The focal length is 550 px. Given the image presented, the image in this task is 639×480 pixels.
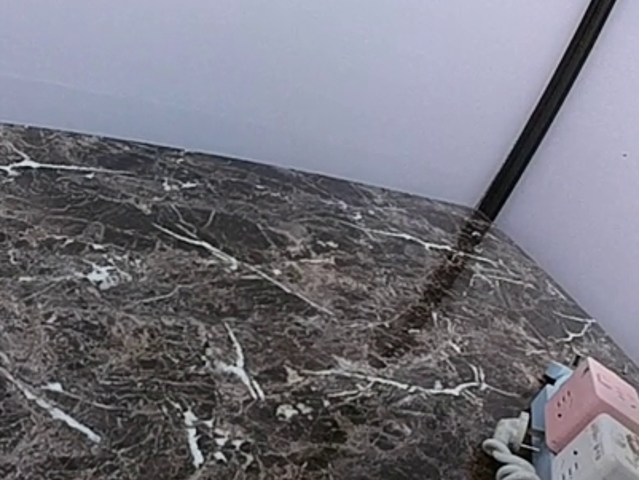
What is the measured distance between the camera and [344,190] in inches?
28.44

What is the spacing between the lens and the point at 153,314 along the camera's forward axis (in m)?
0.355

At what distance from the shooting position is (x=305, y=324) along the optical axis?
1.395 ft

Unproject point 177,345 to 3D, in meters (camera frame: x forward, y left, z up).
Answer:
(0.342, 0.091, -0.068)

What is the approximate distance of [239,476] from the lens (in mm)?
276

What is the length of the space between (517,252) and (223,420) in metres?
0.662

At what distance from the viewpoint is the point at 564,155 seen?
35.60 inches

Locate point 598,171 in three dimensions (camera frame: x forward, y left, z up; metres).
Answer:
(0.852, -0.479, 0.119)

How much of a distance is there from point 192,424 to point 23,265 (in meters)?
0.162

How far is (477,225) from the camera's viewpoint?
861mm

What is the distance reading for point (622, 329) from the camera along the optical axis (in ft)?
2.587

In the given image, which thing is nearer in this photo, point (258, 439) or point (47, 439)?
point (47, 439)

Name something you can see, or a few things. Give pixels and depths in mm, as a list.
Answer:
- marble tabletop [155, 311]: 358 mm

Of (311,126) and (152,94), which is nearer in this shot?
(152,94)

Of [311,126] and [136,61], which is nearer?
[136,61]

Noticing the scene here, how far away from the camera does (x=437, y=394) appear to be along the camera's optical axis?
42.4 centimetres

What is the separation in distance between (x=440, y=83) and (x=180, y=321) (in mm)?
582

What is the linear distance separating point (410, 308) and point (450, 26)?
43.6cm
